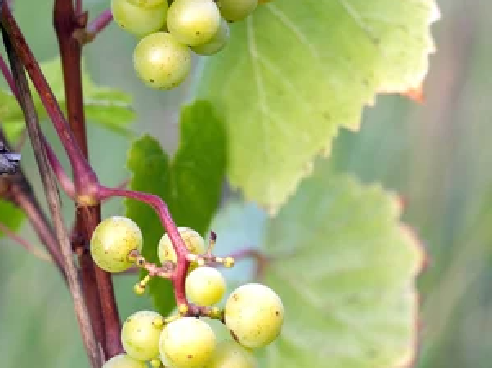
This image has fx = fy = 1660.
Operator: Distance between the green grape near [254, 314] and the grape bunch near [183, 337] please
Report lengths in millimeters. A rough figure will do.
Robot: 18 millimeters
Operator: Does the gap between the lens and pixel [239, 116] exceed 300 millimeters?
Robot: yes
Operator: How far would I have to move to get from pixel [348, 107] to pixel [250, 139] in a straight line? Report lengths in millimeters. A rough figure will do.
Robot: 43 millimeters
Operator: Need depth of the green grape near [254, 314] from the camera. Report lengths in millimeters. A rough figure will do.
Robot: 391 millimeters
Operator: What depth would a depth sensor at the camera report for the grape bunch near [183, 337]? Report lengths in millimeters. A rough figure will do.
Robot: 385 millimeters
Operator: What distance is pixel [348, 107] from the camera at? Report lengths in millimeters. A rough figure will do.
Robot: 580 millimeters
